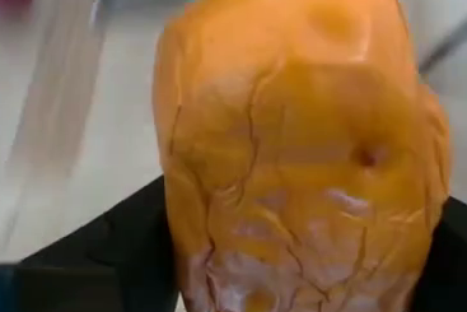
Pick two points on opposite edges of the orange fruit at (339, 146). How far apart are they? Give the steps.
True size ~ 5.0 cm
Edges: (163, 171), (447, 132)
Size in the image = sqrt((447 - 163)**2 + (171 - 132)**2) = 287 px
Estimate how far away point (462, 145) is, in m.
0.359
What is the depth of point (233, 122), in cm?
6.5
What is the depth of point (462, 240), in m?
0.068
